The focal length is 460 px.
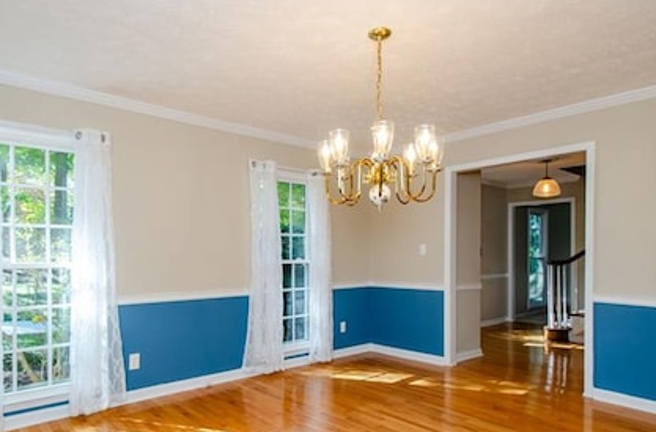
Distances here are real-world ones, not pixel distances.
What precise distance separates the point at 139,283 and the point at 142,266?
15cm

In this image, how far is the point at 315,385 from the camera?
4316 mm

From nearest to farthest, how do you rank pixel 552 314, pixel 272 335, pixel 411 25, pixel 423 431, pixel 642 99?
pixel 411 25 < pixel 423 431 < pixel 642 99 < pixel 272 335 < pixel 552 314

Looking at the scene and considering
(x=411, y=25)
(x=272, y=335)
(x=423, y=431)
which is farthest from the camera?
(x=272, y=335)

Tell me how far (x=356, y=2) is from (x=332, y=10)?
138 millimetres

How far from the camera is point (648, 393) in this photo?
378cm

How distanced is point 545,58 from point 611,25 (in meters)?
0.47

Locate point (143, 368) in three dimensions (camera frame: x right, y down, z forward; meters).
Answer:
(-1.62, 1.35, 3.84)

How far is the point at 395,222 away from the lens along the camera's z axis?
18.7ft

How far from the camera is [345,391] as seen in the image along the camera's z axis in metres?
4.13

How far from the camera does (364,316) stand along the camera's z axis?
5837mm

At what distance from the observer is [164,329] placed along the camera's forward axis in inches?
158

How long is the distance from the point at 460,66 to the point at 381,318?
3417mm

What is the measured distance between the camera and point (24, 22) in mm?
2558

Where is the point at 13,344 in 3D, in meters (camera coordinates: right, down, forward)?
(-2.38, 0.98, 3.25)

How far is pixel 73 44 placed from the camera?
9.33 feet

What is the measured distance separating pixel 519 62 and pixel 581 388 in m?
3.07

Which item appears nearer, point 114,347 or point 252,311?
point 114,347

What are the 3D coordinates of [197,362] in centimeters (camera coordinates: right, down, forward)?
(-125, 140, 420)

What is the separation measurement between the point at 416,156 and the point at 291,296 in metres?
2.92

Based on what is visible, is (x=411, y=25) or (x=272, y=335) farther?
(x=272, y=335)

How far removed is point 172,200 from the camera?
4140 millimetres

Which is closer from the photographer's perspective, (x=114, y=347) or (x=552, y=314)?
(x=114, y=347)
